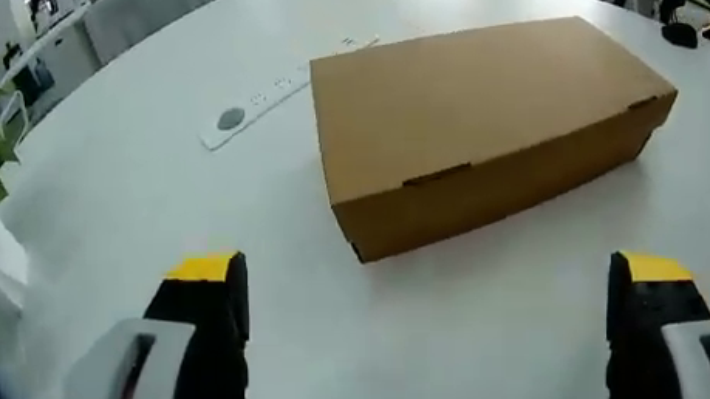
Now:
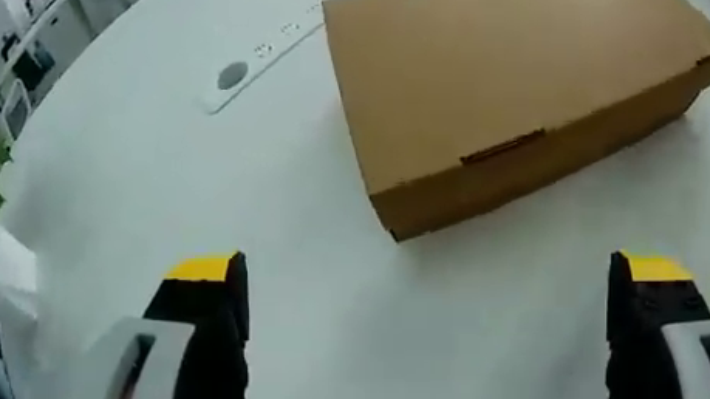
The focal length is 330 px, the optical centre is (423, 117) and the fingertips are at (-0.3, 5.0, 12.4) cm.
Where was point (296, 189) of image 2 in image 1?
[279, 217]
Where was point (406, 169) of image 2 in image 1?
[365, 186]
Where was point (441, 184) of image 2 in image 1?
[395, 204]
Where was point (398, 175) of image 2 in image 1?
[358, 191]
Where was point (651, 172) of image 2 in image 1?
[604, 208]
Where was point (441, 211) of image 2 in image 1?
[399, 233]
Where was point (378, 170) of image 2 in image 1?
[341, 186]
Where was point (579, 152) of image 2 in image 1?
[537, 183]
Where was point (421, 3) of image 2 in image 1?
[398, 60]
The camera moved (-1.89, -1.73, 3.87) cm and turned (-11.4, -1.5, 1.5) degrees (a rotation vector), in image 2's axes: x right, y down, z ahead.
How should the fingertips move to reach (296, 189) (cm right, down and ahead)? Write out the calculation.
Same point in image 1: (279, 217)
Lens distortion: too large to triangulate
Depth by eye: about 23.4 cm
Right of the camera: about -9.7 cm
Down from the camera: about 5.5 cm
From the fingertips = (right, down, depth) - fingertips = (-9.7, 5.5, 23.4) - (-0.3, 5.0, 12.4) = (-9.4, 0.5, 11.0) cm
Would the fingertips close on that exact spot? no
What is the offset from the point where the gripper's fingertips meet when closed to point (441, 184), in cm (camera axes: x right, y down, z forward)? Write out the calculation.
Same point in image 1: (395, 204)
Lens distortion: small
Corrected for the turn = (395, 204) rotated by (11.4, 1.5, -1.5) degrees = (406, 137)
Disparity in y = 137 - 184 = -47 px
Pixels from centre = 137 - 117 = 20 px
Depth = (focal length * move down - pixels from centre * move ahead) / disparity = (330 * (-1.73) - 20 * 3.87) / (-47) = (-570.9 - 77.4) / (-47) = -648.3 / (-47) = 13.8 cm
Right of the camera = (x - centre x) * depth / focal length = (441 - 423) * 13.8 / 330 = 0.8 cm
Down from the camera = (y - centre y) * depth / focal length = (184 - 117) * 13.8 / 330 = 2.8 cm
From the fingertips = (right, down, depth) - fingertips = (0.8, 2.8, 13.8) - (-0.3, 5.0, 12.4) = (1.1, -2.2, 1.4) cm
Would the fingertips close on that exact spot? no
